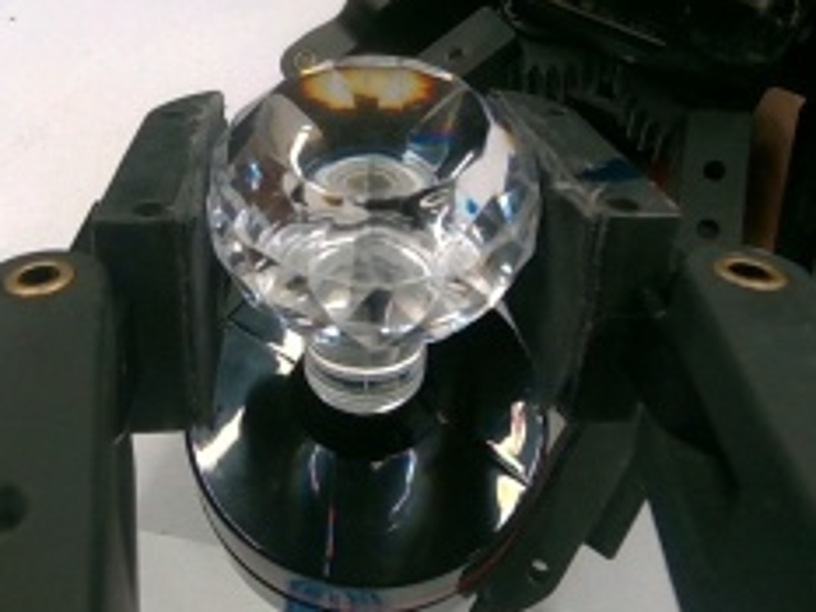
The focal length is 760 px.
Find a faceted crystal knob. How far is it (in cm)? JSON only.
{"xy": [372, 173], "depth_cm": 8.1}
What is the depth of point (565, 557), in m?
0.11
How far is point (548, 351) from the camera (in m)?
0.09
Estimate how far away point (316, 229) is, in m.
0.08
